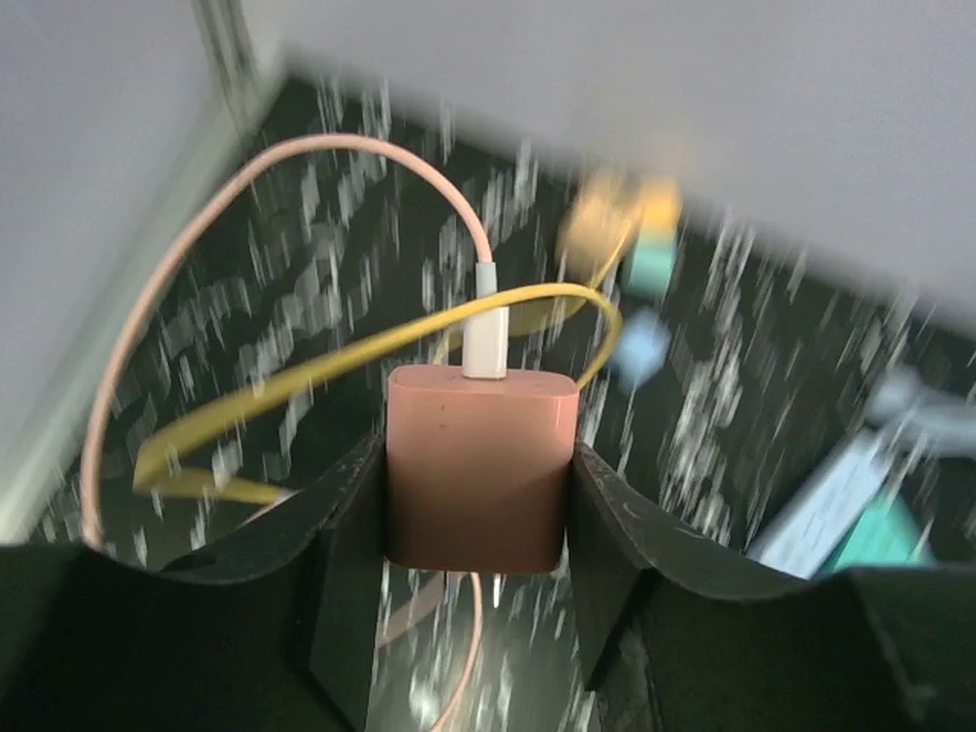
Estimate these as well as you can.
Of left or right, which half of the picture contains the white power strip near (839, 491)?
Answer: Right
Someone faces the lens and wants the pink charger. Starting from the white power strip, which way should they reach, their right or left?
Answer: Right
